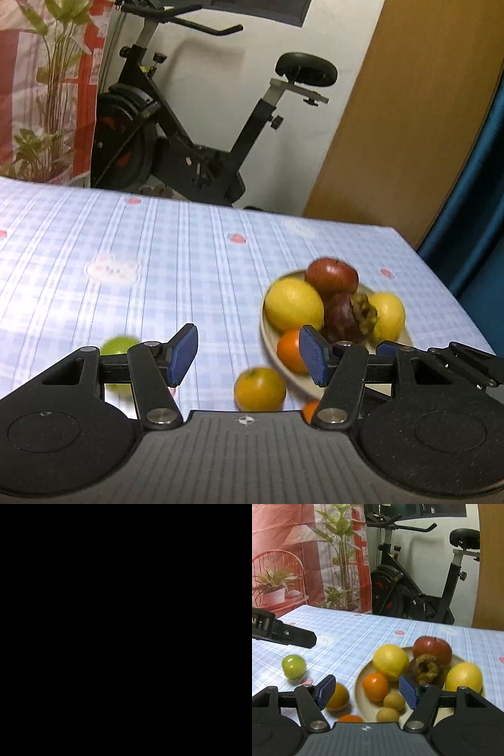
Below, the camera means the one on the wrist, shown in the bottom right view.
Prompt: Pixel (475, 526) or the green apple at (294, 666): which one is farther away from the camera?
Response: pixel (475, 526)

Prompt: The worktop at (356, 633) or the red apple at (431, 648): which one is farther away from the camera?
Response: the worktop

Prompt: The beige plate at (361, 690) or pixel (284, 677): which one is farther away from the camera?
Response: pixel (284, 677)

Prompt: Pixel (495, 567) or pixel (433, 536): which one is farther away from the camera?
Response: pixel (433, 536)

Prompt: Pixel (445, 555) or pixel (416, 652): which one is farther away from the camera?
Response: pixel (445, 555)

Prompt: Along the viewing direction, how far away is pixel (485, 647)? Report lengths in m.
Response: 0.341 m

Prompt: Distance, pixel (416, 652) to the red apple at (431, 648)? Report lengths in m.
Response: 0.027 m

